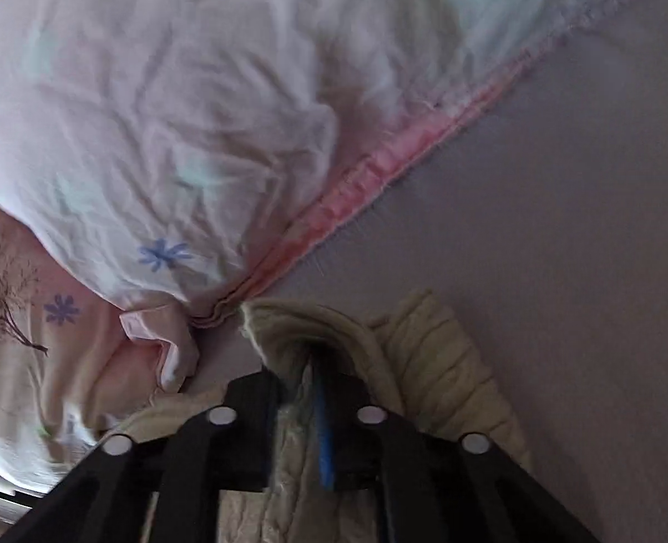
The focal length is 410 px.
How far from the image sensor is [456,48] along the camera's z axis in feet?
0.46

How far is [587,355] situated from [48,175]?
0.747 ft

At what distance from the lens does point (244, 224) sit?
0.18m

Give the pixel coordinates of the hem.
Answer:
[298,332]

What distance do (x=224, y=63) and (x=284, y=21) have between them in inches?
1.19

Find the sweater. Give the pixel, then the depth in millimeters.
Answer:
[441, 371], 95 millimeters

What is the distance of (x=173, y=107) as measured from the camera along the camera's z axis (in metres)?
0.13

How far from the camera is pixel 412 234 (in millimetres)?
163

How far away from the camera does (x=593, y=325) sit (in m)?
0.09

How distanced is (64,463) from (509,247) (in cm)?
45.3

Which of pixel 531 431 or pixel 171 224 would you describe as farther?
pixel 171 224

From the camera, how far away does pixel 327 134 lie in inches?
6.36

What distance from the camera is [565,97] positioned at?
0.13m

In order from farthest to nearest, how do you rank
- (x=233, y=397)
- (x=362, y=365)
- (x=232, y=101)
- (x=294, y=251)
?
(x=294, y=251) > (x=232, y=101) > (x=362, y=365) > (x=233, y=397)

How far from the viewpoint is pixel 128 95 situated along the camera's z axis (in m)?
0.12

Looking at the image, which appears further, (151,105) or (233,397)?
(151,105)

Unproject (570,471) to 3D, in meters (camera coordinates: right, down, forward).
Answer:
(0.073, 0.057, 0.077)

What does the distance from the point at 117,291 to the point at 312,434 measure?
0.15 metres

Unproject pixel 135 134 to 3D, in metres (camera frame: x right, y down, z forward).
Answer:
(-0.083, -0.060, 0.128)
